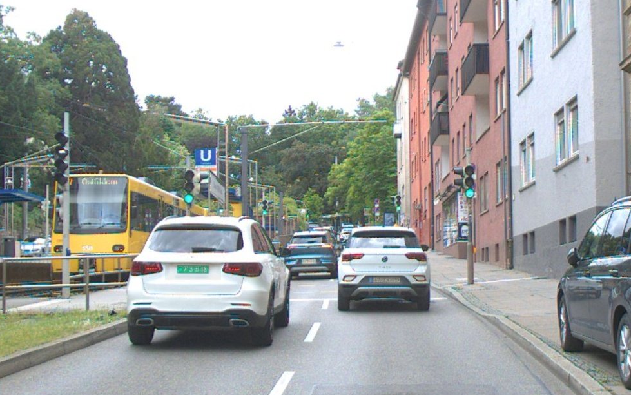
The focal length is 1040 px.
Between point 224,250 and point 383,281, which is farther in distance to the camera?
point 383,281

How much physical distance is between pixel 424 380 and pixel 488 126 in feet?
100.0

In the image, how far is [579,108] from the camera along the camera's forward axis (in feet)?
75.8

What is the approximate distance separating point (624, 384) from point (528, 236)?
2126 cm

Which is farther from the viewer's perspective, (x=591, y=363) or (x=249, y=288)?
(x=249, y=288)

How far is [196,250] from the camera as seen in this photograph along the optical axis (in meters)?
12.6

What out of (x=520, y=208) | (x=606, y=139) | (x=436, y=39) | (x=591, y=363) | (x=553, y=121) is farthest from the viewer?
(x=436, y=39)

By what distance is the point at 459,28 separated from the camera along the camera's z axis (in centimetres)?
4549

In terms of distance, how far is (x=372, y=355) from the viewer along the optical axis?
42.1 ft

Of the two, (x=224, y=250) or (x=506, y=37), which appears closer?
(x=224, y=250)

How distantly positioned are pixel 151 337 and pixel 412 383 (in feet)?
12.1

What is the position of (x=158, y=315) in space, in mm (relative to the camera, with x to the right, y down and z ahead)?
(-1844, 1331, 12415)

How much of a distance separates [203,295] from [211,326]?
1.18 feet

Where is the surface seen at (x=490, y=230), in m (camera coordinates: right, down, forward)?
(6.33, 1.14, 37.39)

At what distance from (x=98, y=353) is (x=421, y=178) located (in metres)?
56.5

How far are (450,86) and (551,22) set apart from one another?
77.0 ft

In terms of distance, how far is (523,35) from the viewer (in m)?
30.2

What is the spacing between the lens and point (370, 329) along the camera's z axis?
1615 centimetres

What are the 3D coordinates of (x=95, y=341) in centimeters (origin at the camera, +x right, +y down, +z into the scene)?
(-284, 177, 1365)

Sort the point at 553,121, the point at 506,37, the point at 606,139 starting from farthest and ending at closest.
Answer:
the point at 506,37
the point at 553,121
the point at 606,139

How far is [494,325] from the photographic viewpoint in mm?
16778

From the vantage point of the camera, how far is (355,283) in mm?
18659

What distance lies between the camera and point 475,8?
38548mm
